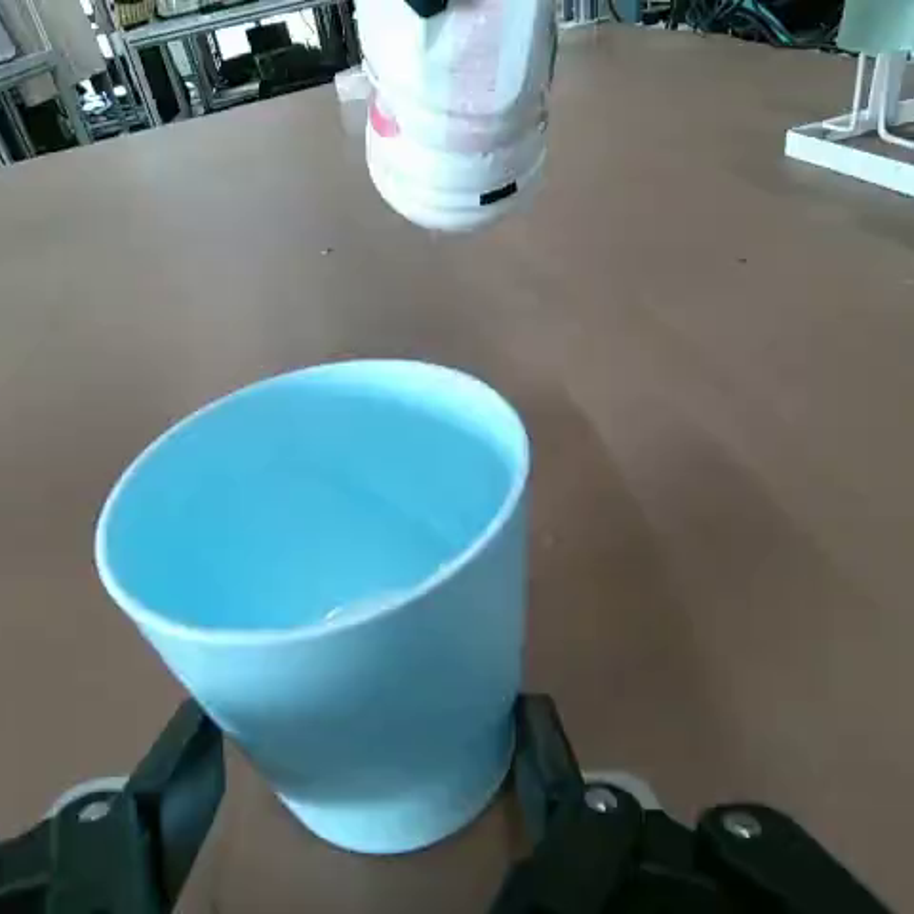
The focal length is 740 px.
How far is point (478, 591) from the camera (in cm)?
11.8
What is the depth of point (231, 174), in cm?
71.8
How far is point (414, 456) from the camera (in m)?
0.17
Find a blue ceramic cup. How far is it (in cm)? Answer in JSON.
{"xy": [311, 547], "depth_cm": 18.2}
